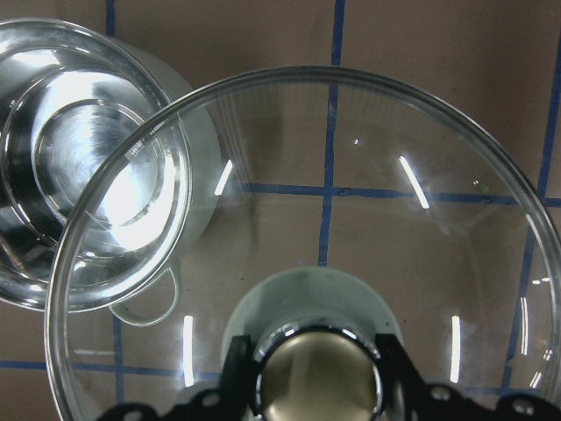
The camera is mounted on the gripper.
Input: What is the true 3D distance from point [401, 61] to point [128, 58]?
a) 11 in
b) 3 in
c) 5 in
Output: a
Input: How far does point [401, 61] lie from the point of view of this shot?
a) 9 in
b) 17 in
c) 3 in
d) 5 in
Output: b
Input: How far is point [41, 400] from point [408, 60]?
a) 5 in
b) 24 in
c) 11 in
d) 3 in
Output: b
